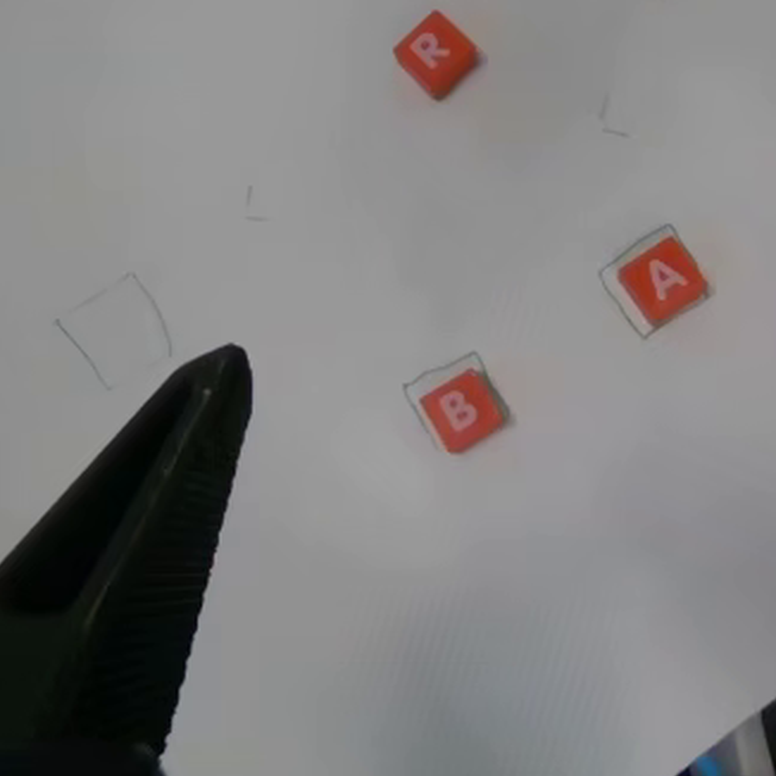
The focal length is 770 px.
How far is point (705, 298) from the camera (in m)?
0.365
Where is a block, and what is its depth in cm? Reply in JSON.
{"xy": [436, 51], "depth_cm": 37.6}
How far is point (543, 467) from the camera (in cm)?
36.6
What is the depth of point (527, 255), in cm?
37.7
